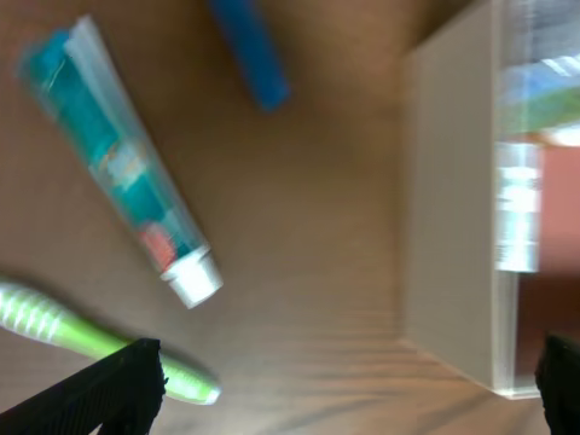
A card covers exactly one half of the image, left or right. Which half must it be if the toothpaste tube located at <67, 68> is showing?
right

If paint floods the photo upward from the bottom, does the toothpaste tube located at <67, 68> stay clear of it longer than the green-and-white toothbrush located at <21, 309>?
yes

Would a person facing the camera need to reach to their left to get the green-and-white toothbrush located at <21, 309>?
no

